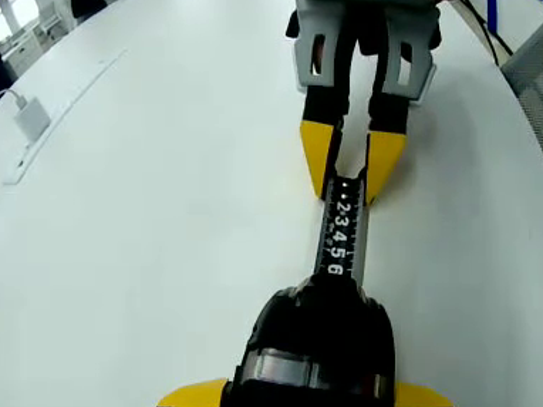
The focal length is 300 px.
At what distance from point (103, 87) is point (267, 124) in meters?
0.293

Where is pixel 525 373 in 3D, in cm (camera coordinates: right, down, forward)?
(15.4, 10.0, 11.1)

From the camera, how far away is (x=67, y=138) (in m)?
0.310

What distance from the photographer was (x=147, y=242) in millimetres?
199

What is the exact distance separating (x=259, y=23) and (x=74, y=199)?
347 millimetres

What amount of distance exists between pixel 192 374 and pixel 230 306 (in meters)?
0.047

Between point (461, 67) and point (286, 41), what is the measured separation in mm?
218

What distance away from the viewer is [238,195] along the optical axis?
0.210 metres

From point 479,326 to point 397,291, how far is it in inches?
2.31

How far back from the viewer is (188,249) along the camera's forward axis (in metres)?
0.191

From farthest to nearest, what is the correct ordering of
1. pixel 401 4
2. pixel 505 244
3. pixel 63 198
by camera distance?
1. pixel 63 198
2. pixel 505 244
3. pixel 401 4

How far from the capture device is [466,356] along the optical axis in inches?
5.04

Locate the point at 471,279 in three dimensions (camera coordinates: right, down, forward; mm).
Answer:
(124, 45, 153)

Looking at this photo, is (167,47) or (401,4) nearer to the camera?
(401,4)

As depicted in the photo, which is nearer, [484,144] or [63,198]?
[484,144]

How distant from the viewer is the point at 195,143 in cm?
25.0

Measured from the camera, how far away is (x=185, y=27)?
1.462ft

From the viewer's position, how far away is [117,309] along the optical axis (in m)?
0.173

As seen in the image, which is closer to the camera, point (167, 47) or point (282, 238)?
point (282, 238)

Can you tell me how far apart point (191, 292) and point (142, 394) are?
0.072 m

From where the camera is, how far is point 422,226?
7.02 inches

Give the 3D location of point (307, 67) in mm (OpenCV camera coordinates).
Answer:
(19, -83, 169)

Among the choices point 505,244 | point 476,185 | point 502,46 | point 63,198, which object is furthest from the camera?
point 502,46
